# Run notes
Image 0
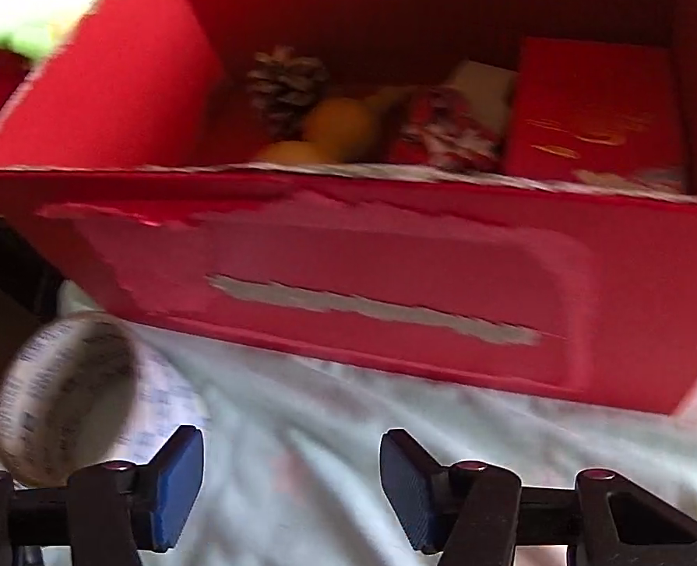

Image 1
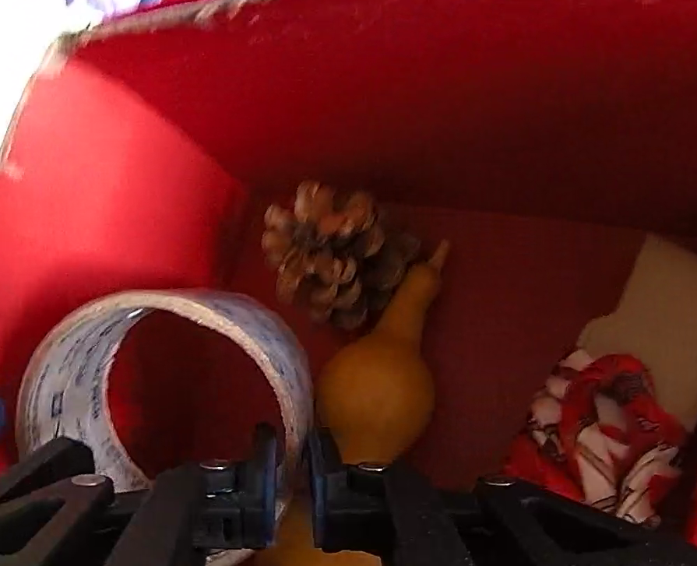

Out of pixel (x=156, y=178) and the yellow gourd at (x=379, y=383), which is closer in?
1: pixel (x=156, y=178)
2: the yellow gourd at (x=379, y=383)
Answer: 2
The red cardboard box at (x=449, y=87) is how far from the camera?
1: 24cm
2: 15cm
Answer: 2
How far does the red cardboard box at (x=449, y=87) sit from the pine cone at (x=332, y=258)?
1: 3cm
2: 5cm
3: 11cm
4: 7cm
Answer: 4
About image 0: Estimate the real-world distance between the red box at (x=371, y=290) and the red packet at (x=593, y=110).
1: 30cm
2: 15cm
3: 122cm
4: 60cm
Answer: 2
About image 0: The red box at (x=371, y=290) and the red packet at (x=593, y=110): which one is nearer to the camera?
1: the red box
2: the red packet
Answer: 1
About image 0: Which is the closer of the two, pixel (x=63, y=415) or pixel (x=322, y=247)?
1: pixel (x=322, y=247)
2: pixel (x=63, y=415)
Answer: 1
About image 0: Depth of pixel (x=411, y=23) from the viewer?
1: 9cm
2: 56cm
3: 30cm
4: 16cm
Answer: 3
